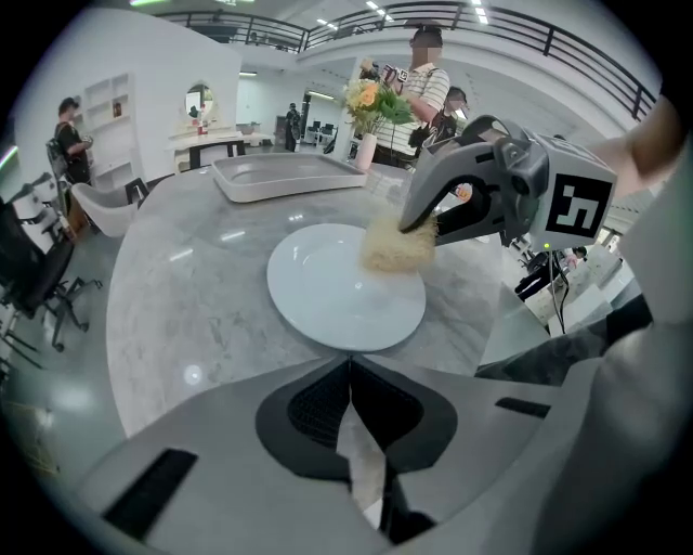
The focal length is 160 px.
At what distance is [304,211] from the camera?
0.223 m

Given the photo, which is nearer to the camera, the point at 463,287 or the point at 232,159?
the point at 463,287

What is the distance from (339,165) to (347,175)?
2.12 inches

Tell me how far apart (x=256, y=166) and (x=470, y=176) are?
40.1cm

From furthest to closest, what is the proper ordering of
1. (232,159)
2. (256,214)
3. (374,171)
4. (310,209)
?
(374,171)
(232,159)
(310,209)
(256,214)

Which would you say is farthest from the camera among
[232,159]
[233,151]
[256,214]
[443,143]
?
[233,151]

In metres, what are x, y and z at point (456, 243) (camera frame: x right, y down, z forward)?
(0.217, -0.066, 0.291)

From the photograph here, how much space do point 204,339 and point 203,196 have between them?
25.2 cm

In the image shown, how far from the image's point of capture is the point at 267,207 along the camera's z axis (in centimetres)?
21.0

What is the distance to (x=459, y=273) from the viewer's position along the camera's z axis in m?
0.218

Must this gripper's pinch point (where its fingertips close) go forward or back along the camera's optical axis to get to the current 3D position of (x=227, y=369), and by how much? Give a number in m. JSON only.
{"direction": "back", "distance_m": 0.031}

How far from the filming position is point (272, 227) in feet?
0.597

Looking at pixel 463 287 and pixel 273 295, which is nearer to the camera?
pixel 273 295

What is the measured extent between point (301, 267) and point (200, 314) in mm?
91

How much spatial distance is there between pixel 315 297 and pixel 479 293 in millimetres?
227

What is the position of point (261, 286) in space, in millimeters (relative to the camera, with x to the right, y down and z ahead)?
(-71, 9, 125)

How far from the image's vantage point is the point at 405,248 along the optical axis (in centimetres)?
14.7

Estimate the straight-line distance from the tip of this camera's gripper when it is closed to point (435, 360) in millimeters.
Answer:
67

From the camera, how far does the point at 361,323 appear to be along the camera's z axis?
12.3 cm

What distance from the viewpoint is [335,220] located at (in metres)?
0.225

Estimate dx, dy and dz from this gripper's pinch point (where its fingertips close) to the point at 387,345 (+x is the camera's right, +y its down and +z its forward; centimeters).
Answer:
(2.1, -0.3, 0.3)

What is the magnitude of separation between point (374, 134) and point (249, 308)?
0.600m

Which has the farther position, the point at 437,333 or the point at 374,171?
the point at 374,171

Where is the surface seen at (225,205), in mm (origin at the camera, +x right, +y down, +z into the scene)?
(-177, -102, 194)

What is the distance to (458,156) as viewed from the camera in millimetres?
94

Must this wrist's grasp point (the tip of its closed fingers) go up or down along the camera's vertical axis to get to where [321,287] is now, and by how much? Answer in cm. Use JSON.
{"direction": "up", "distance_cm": 4.4}

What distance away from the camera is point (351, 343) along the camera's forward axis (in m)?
0.109
